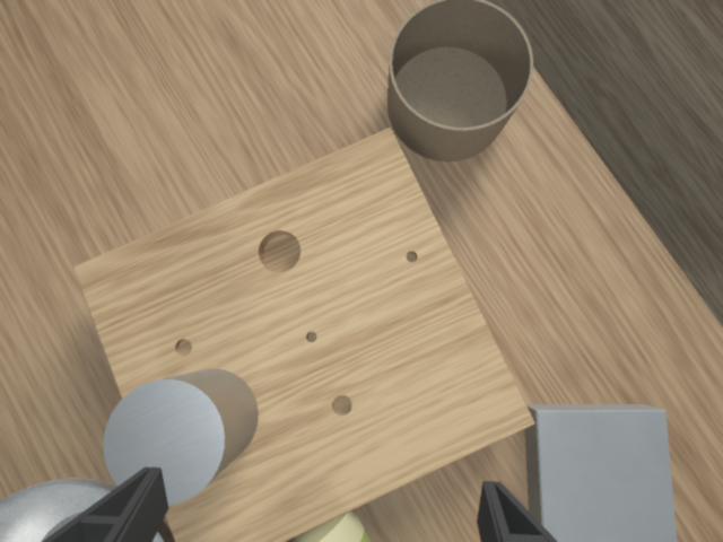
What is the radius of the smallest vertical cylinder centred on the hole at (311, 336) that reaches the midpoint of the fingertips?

4 centimeters

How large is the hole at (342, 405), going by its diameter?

1 centimeter

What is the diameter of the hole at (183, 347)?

1 centimeter

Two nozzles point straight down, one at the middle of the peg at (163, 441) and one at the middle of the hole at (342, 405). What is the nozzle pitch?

7 centimeters

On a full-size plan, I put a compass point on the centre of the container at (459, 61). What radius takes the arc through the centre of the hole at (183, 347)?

22 centimeters

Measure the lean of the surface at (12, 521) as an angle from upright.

43°

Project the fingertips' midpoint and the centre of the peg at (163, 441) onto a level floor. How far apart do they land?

7 centimeters

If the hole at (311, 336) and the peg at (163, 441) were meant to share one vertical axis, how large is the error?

7 centimeters

